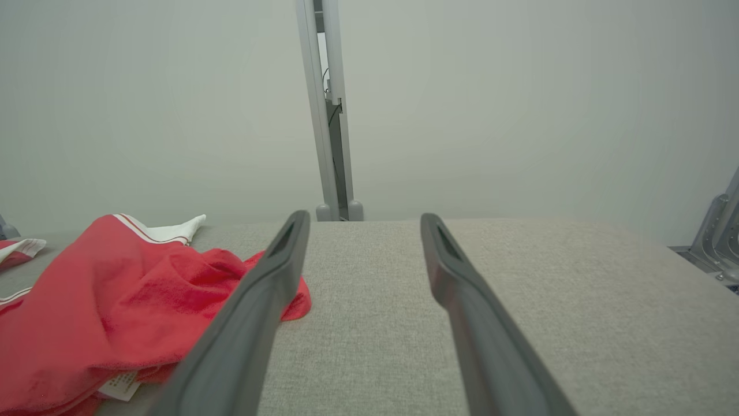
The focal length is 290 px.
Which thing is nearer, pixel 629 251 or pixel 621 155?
pixel 629 251

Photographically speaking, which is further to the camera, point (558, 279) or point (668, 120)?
point (668, 120)

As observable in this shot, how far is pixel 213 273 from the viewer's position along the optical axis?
24.3 cm

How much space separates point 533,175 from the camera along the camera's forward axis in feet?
2.301

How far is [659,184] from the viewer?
0.687m

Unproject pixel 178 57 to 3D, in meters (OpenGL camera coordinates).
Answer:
(-0.424, 0.379, -0.610)

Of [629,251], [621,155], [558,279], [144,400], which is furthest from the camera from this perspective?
[621,155]

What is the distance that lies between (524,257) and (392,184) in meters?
0.467

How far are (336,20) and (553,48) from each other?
17.88 inches

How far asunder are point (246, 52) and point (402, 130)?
1.243 feet

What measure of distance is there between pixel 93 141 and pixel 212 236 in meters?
0.637

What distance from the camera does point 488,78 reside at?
0.607 m

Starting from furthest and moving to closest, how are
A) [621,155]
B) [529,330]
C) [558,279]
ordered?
[621,155] > [558,279] > [529,330]

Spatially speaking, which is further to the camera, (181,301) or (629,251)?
(629,251)

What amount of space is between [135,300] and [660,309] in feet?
1.401

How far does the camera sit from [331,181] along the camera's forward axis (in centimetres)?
73.9

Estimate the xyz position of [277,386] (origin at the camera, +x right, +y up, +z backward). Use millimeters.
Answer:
(-63, -108, -191)

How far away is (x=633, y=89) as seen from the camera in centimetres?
59.3

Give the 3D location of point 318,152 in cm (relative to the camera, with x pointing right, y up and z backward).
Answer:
(-12.6, 18.8, -70.0)

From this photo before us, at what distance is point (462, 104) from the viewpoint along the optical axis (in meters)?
0.635

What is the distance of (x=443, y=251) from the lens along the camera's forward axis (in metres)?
0.087

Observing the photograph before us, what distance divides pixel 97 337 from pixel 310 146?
0.589 metres

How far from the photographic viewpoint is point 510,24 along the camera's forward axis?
556 mm
